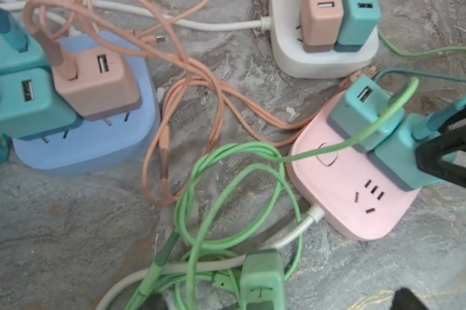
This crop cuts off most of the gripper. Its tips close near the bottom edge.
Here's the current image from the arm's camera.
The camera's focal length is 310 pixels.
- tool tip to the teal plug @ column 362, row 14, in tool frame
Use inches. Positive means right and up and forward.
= +2.6, +2.1, +7.3
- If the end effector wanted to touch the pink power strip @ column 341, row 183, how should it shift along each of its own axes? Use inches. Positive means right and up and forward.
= +2.0, -2.2, +5.4
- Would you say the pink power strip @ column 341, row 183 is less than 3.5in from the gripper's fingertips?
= no
